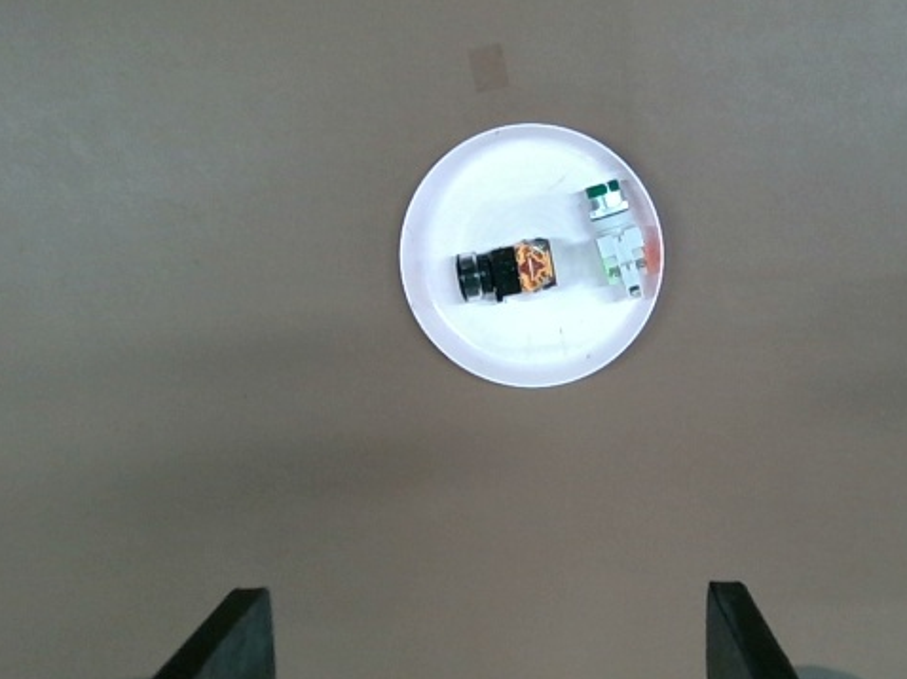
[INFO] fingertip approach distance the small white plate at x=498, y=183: 14.5 inches
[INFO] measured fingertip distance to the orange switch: 14.0 inches
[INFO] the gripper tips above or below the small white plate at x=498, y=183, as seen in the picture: below
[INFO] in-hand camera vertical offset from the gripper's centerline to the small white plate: 5.1 inches up
